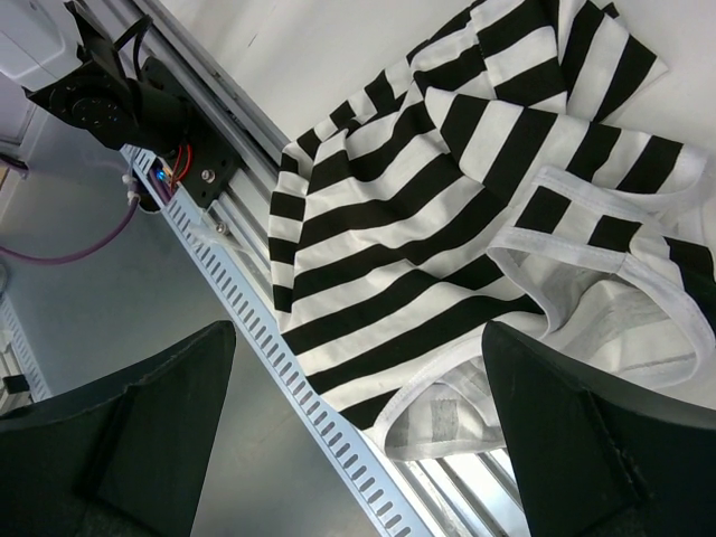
From where the picture was taken, the spot at pixel (x=570, y=411) is about 89 mm away.
From where the picture was taken, the spot at pixel (x=394, y=410) is about 318 mm away.
From where the picture was taken, the spot at pixel (x=682, y=281) is about 209 mm away.
From where the picture was taken, the spot at pixel (x=511, y=208) is about 283 mm away.
From where the picture was taken, the spot at pixel (x=646, y=92) is about 270 mm away.
From where the picture was taken, the spot at pixel (x=597, y=218) is about 240 mm away.
